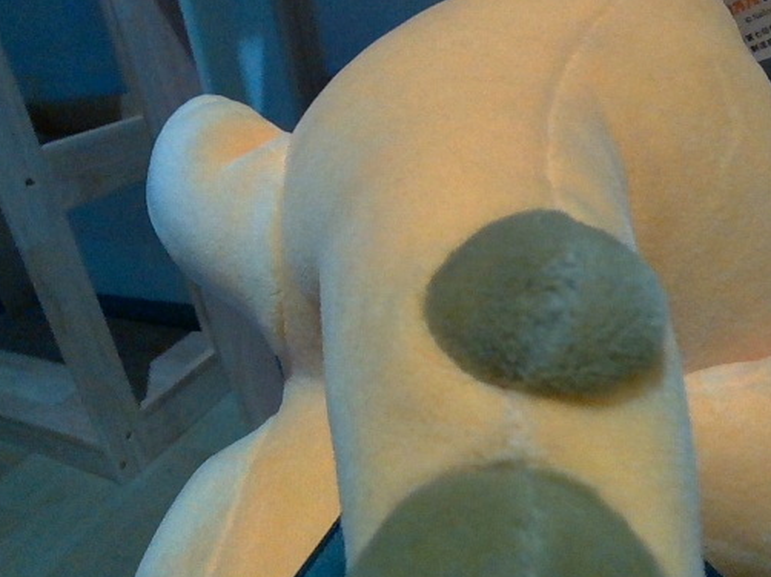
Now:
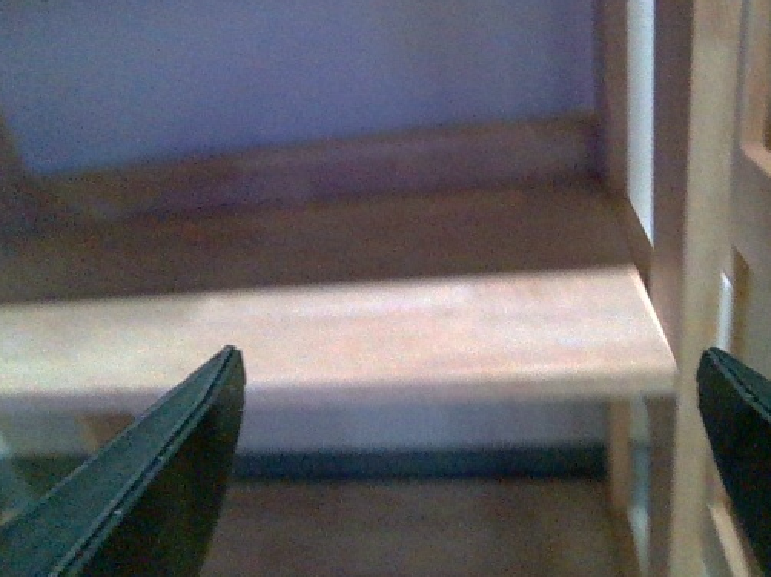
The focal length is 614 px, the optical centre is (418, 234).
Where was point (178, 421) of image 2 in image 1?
on the gripper
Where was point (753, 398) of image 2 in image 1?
on the gripper
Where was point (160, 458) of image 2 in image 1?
on the gripper
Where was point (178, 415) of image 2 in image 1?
on the gripper
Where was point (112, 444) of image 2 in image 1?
on the gripper
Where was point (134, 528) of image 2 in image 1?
on the gripper
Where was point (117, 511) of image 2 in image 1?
on the gripper
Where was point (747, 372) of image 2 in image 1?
on the gripper
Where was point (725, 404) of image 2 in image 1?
on the gripper
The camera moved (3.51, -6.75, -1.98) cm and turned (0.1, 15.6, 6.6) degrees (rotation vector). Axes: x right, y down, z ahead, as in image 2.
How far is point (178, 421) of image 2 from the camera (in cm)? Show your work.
In image 1: it moves with the camera, so can't triangulate
Estimated depth ≈ 7.9 cm
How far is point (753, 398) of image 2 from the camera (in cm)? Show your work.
In image 1: it moves with the camera, so can't triangulate
Estimated depth ≈ 8.5 cm
